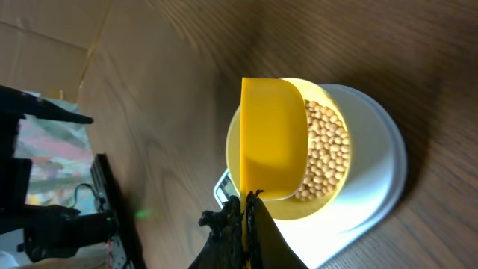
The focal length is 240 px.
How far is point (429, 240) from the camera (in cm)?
19.7
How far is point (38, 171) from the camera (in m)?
0.995
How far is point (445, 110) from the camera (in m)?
0.197
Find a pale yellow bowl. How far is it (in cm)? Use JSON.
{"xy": [287, 209], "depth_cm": 21.1}
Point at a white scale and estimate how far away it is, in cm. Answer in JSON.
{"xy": [317, 235], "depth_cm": 23.3}
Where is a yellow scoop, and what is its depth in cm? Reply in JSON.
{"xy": [272, 135], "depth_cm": 11.3}
